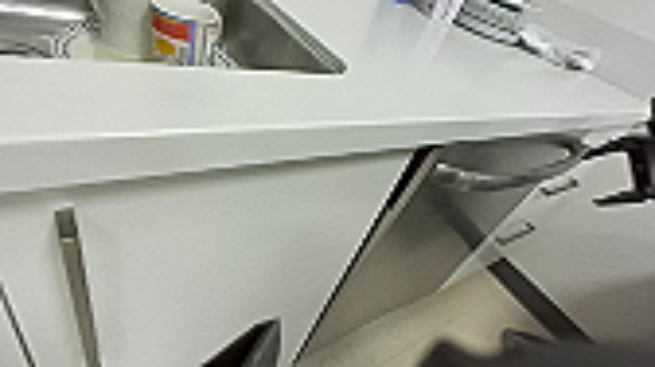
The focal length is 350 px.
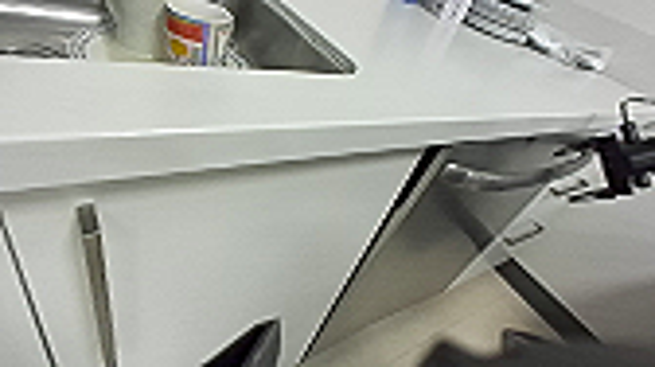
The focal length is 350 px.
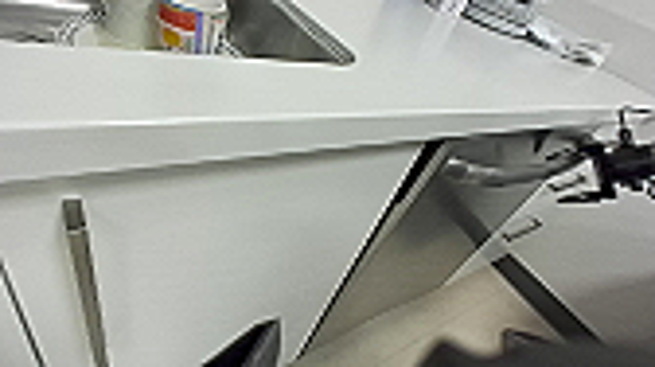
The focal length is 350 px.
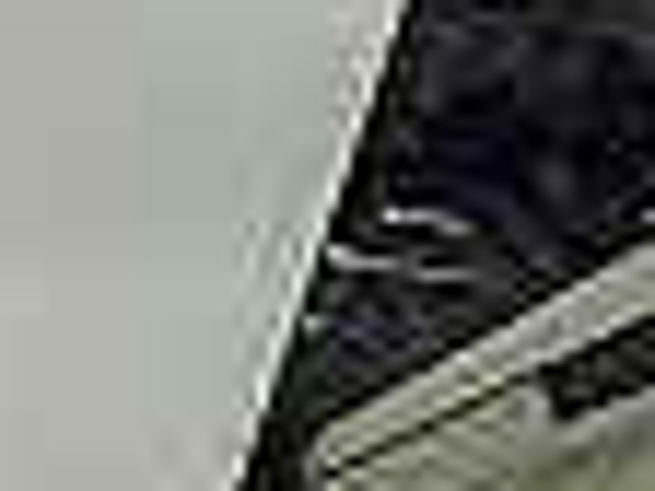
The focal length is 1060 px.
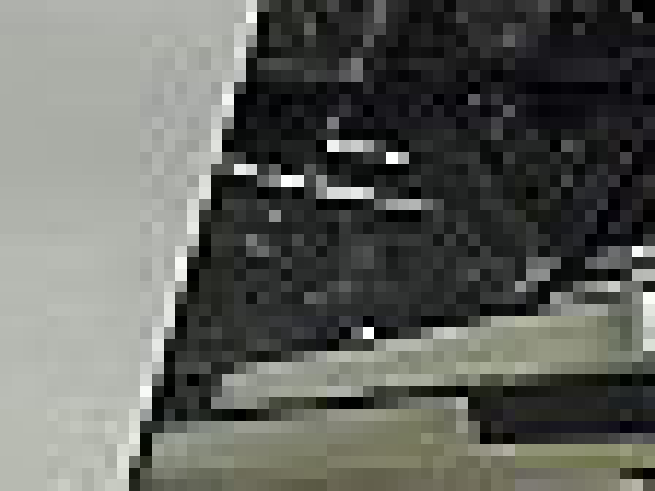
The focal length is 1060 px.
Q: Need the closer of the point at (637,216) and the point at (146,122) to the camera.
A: The point at (146,122).
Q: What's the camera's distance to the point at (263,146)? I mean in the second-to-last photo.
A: Roughly 0.580 m.
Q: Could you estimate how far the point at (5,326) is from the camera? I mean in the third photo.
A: Maybe 0.327 m.
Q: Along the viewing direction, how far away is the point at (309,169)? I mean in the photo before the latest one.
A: 0.604 m, roughly.
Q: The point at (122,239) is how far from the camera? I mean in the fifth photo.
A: It's 0.760 m away.
